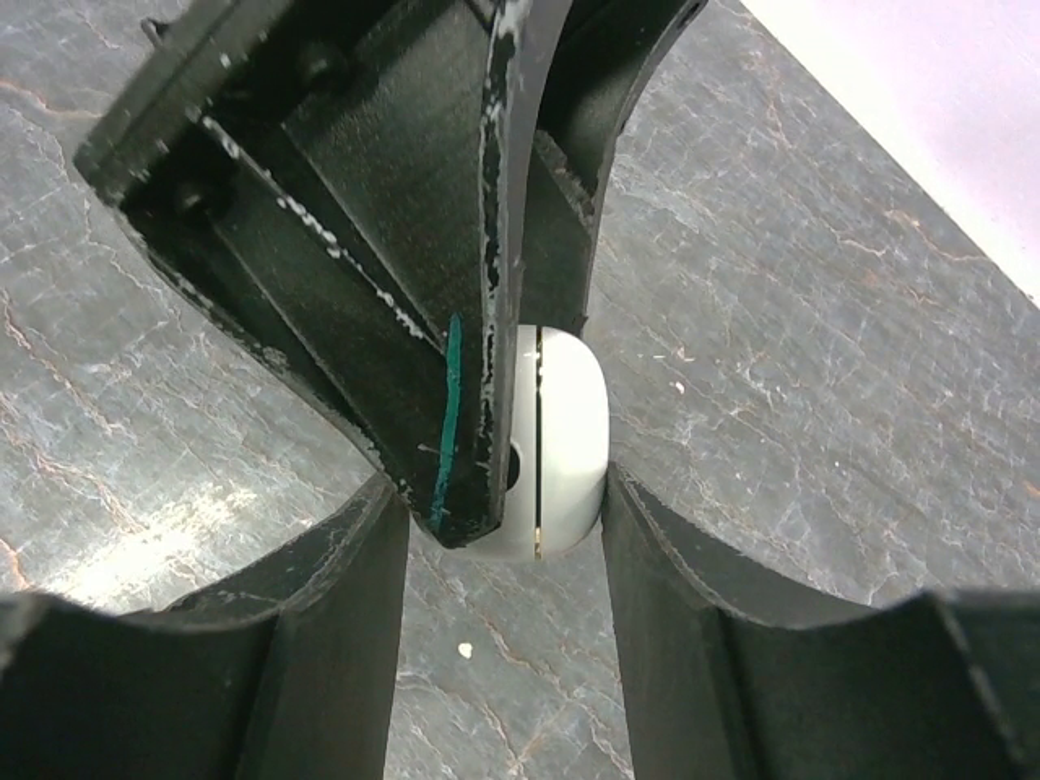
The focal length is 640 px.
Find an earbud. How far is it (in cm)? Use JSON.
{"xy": [561, 410], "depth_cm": 13.0}
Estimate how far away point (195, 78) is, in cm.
8.5
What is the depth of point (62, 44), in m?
0.37
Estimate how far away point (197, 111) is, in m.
0.09
